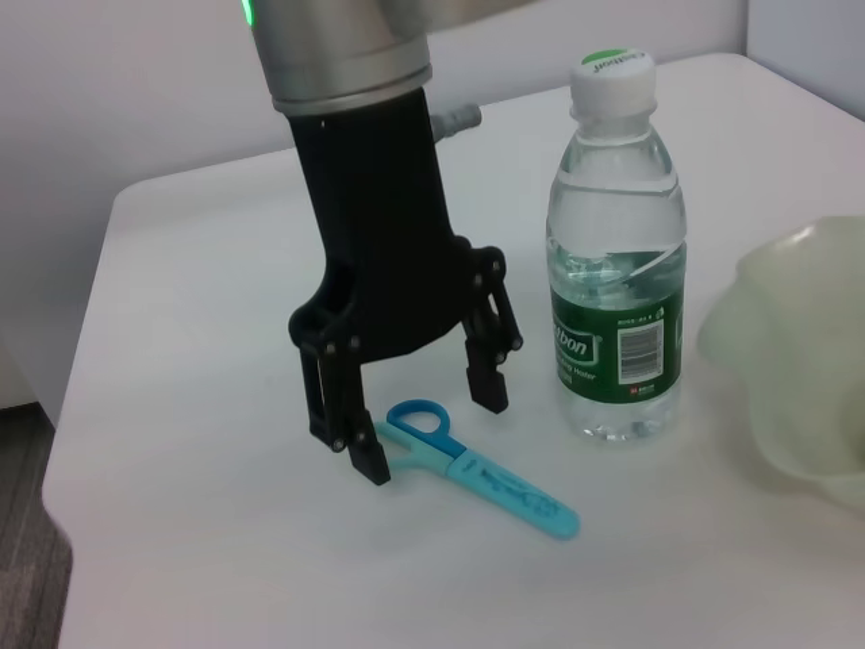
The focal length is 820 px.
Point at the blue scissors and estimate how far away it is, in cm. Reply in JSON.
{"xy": [437, 452], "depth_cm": 39.7}
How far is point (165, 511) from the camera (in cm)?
40.3
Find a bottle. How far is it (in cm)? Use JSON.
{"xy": [616, 206], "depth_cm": 33.0}
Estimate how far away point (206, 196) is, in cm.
70.0
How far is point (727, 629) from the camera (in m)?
0.311
